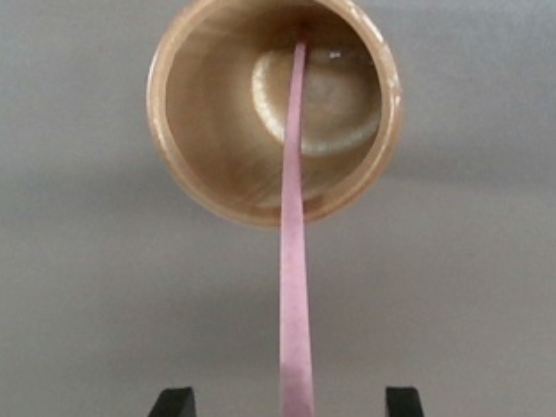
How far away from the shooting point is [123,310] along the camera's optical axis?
1.240ft

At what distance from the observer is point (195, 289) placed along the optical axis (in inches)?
14.48

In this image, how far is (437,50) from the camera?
12.55 inches

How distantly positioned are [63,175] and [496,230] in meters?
0.22

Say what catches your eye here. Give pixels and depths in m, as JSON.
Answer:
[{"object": "chopstick", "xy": [296, 277], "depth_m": 0.198}, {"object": "orange-brown cup", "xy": [225, 211], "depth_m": 0.236}]

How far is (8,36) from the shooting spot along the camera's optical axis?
1.175 feet

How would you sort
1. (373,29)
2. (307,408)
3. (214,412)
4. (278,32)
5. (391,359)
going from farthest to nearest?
(214,412) → (391,359) → (278,32) → (373,29) → (307,408)

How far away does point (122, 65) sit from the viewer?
35.0 centimetres

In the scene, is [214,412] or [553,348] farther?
[214,412]

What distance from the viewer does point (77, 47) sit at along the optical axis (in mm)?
352

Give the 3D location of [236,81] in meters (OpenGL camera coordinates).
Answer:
(-0.018, 0.057, -0.308)

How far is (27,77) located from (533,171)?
0.26 m

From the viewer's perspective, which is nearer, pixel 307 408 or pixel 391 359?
pixel 307 408

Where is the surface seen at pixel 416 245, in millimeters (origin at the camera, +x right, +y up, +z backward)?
(69, -18, -340)

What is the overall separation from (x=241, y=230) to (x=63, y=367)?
0.13m

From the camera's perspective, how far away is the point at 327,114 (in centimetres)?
32.5

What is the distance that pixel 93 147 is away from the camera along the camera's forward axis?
1.187 ft

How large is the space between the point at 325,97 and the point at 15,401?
0.25m
